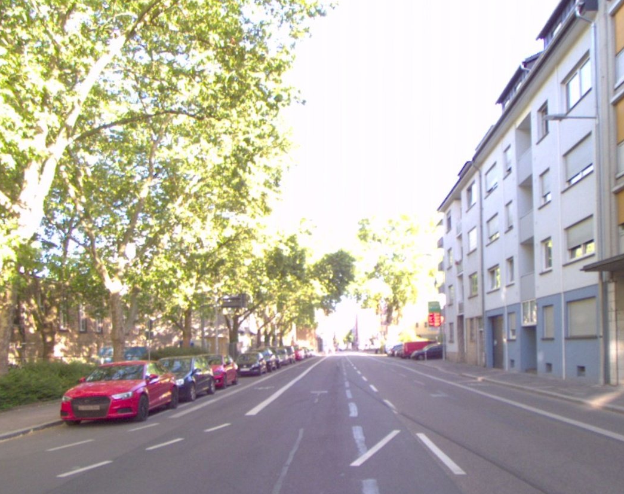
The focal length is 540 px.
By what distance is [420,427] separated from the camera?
1044 centimetres

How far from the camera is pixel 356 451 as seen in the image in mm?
8143

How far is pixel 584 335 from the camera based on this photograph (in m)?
18.8

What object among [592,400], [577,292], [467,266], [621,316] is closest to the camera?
[592,400]

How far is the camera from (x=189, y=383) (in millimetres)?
16727

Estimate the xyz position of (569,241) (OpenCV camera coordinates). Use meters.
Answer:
(9.81, -0.09, 20.58)

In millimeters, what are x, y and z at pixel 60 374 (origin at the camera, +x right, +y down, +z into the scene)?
(-8593, 4456, 18554)

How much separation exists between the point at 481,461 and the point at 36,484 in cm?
614

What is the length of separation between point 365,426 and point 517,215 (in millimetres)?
18817

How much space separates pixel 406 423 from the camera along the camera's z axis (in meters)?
10.9

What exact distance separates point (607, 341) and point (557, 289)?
14.7 ft

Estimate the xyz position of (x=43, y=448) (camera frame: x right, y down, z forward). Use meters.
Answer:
(-4.98, 3.78, 9.81)

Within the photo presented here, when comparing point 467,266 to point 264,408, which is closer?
point 264,408

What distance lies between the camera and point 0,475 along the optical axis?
771 cm

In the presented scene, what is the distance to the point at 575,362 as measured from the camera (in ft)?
63.0

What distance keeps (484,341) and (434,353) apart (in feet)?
71.0

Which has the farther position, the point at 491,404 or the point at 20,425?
the point at 491,404

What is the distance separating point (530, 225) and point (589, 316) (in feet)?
23.6

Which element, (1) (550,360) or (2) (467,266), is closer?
(1) (550,360)

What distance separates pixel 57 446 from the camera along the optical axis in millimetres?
9999

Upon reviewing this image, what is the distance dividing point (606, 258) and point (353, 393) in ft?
30.3

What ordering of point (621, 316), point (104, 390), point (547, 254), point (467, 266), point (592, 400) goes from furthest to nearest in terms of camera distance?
point (467, 266)
point (547, 254)
point (621, 316)
point (592, 400)
point (104, 390)

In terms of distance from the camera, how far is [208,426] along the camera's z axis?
1159 centimetres
